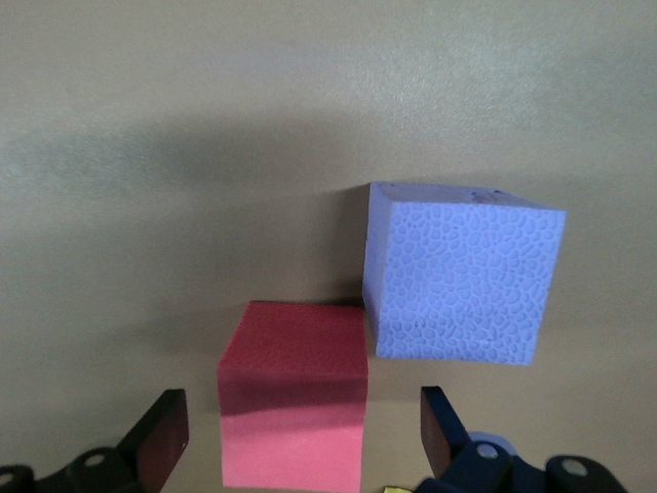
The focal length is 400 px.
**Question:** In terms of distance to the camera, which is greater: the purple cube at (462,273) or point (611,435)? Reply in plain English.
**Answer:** Of the purple cube at (462,273) and point (611,435), the more remote from the camera is point (611,435).

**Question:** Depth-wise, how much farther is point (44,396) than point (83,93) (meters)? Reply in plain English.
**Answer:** Measured from the camera, point (44,396) sits behind point (83,93) by 0.048 m.

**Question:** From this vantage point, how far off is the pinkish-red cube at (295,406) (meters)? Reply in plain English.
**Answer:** The depth of the pinkish-red cube at (295,406) is 0.153 m.

